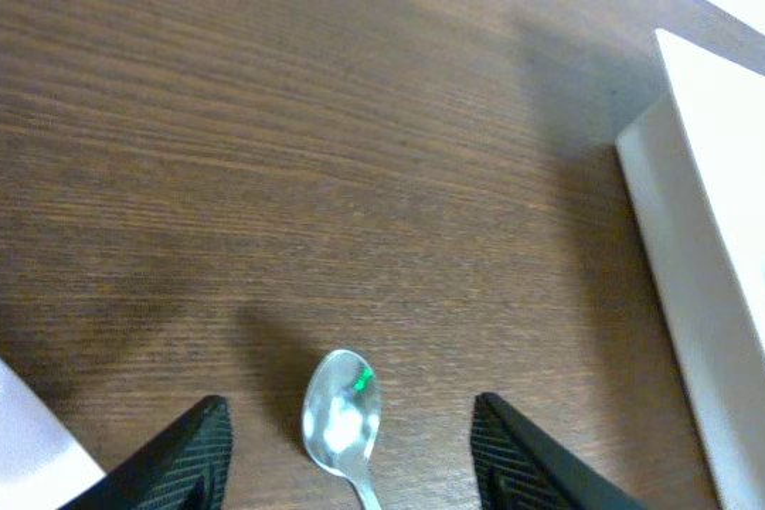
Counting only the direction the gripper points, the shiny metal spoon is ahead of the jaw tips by 3.1 cm.
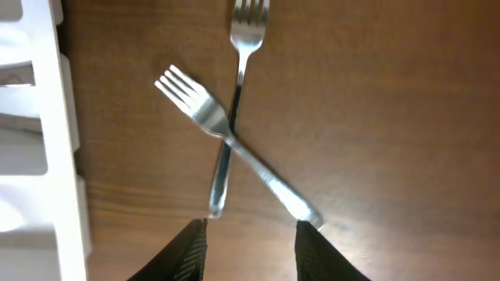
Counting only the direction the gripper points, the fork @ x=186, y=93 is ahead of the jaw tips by 13.7 cm.
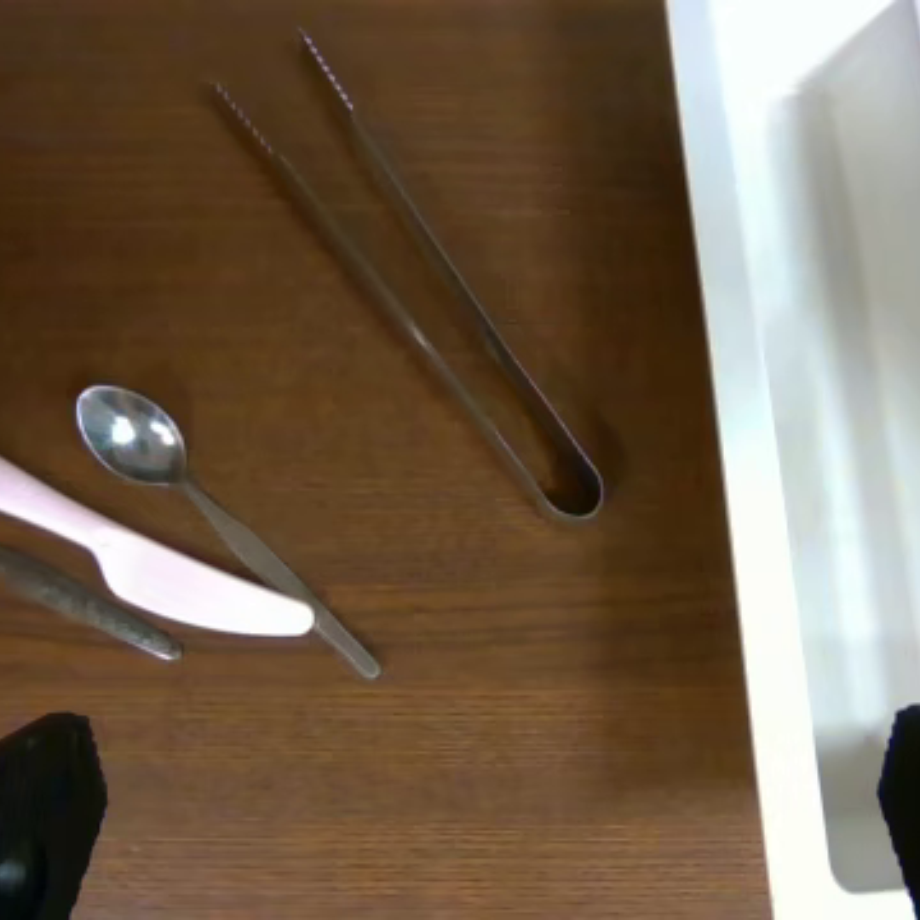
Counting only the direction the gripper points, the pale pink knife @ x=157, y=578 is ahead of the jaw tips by 16.9 cm.
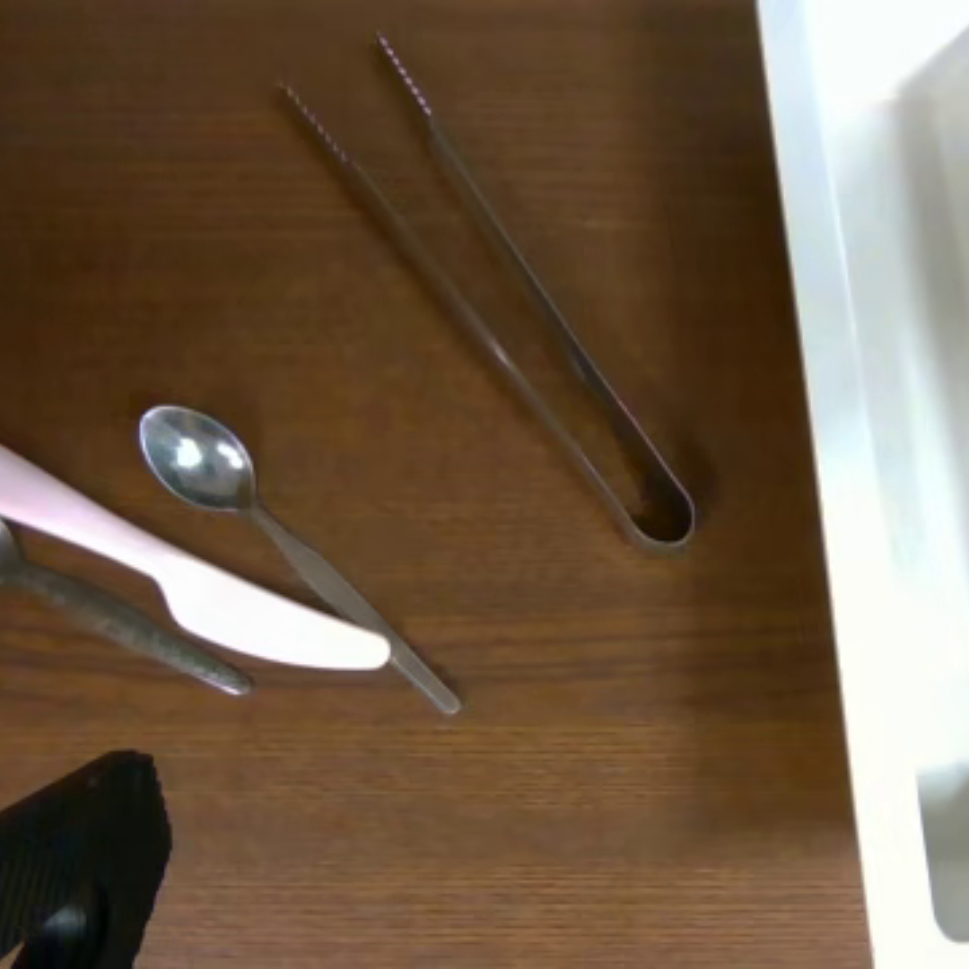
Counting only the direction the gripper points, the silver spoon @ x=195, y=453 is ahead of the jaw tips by 18.7 cm.
